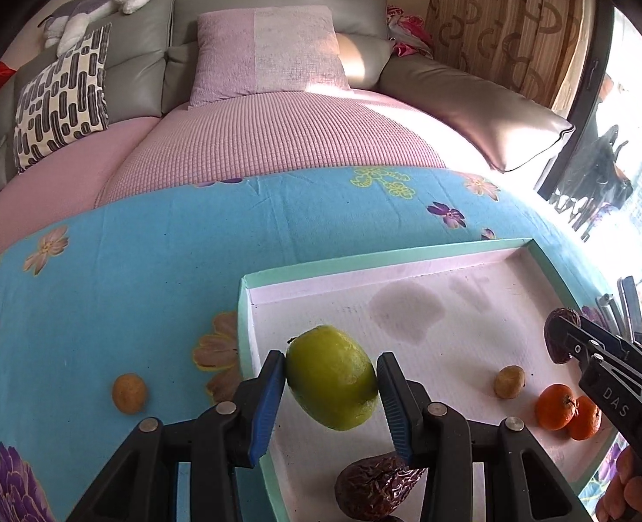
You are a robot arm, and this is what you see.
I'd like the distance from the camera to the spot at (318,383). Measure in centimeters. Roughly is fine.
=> From where the picture was taken, the spot at (318,383) is about 10 centimeters away.
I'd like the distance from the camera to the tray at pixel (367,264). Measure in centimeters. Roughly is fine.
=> From where the picture was taken, the tray at pixel (367,264) is about 19 centimeters away.
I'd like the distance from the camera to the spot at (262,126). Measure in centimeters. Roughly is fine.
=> From where the picture was taken, the spot at (262,126) is about 39 centimeters away.
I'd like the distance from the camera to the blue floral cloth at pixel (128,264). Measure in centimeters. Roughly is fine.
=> From where the picture was taken, the blue floral cloth at pixel (128,264) is about 20 centimeters away.
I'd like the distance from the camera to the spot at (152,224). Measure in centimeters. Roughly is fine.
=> From where the picture was taken, the spot at (152,224) is about 23 centimeters away.
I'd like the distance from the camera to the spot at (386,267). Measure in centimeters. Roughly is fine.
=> From where the picture was taken, the spot at (386,267) is about 19 centimeters away.
